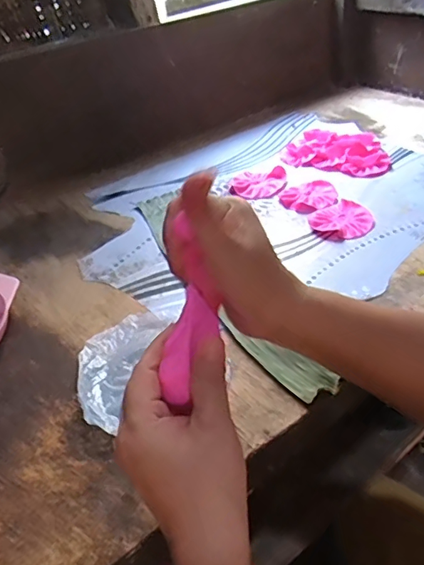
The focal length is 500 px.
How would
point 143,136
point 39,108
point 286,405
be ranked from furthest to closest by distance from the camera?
point 143,136 → point 39,108 → point 286,405

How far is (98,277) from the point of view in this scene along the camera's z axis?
566 mm

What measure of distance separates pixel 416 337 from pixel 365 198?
0.340 m

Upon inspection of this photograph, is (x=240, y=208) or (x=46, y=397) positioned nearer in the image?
(x=240, y=208)

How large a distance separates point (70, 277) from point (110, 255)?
5.3cm

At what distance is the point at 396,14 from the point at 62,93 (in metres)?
0.555

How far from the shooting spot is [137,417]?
0.267m

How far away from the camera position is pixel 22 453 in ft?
1.296

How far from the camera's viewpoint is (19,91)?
0.707 m

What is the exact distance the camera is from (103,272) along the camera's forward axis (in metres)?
0.574

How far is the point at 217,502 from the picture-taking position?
0.252 m

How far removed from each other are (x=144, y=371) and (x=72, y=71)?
603mm

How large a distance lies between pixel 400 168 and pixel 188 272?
0.487 metres

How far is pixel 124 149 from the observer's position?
0.807 metres

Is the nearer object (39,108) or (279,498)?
(279,498)

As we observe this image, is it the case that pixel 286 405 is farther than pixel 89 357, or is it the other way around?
pixel 89 357

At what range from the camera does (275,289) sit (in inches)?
11.23

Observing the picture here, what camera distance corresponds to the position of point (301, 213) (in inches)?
24.01

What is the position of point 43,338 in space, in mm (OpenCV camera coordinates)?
(-164, 55, 500)

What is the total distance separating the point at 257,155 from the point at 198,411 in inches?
23.66

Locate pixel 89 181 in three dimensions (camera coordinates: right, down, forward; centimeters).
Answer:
(-18.0, -15.0, 75.8)

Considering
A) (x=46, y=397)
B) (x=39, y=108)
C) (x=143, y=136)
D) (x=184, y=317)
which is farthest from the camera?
(x=143, y=136)

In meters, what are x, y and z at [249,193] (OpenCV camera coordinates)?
(0.052, -0.120, 0.669)
